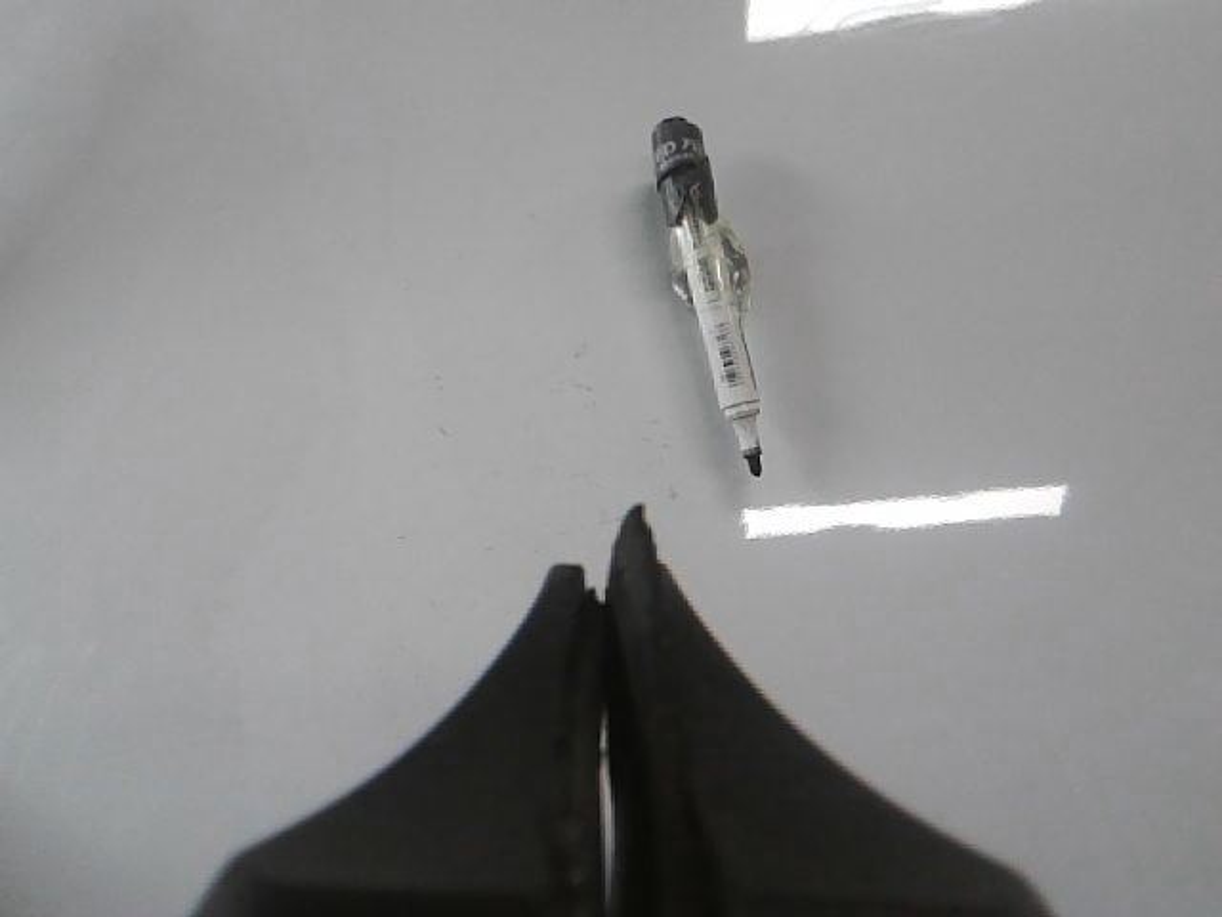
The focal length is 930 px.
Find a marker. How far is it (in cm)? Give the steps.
Location: (711, 276)
Edges: (686, 121), (737, 441)
Apparent span = √((737 - 686)² + (441 - 121)²) = 324 px
Actual span ≈ 12.0 cm
Depth = focal length · actual span / apparent span = 930 · 12.0 / 324 = 34.4 cm
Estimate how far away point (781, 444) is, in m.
0.353
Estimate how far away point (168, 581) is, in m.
0.359
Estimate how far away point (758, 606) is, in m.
0.342
